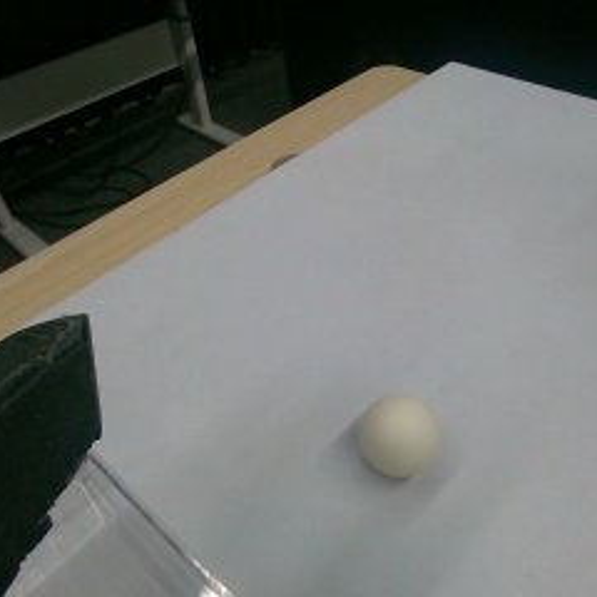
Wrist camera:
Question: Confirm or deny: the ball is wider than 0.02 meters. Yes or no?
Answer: yes

